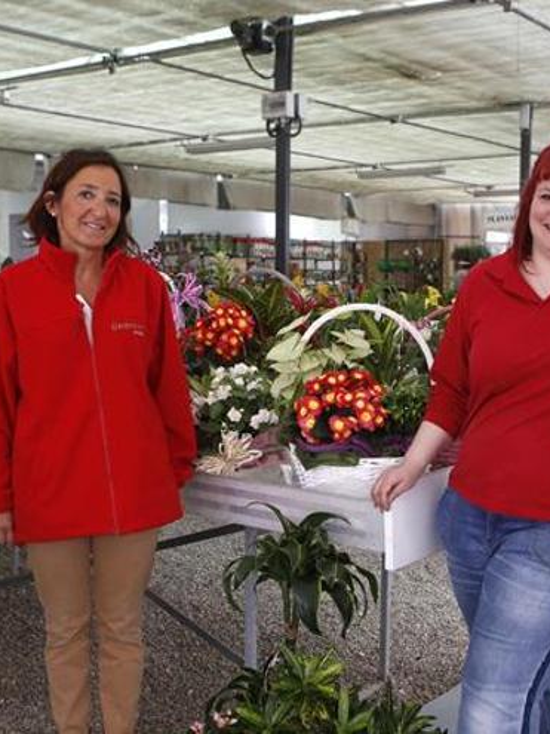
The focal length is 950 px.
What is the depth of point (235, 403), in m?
2.42
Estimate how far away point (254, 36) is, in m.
6.59
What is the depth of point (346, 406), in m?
2.13
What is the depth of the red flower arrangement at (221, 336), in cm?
270.1
